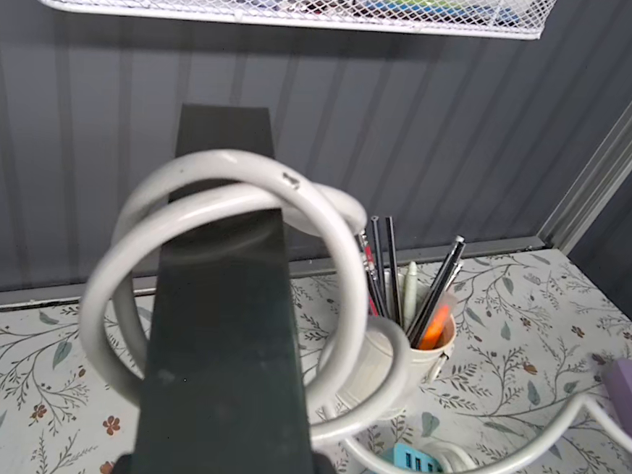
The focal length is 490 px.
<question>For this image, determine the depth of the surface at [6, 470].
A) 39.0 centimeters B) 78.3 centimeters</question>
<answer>A</answer>
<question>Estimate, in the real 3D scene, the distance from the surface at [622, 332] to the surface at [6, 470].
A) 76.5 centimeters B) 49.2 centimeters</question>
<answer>A</answer>
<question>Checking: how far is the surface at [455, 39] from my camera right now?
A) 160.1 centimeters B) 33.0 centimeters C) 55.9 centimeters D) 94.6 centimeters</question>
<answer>C</answer>
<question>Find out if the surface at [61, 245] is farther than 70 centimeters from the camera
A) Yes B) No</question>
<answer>B</answer>
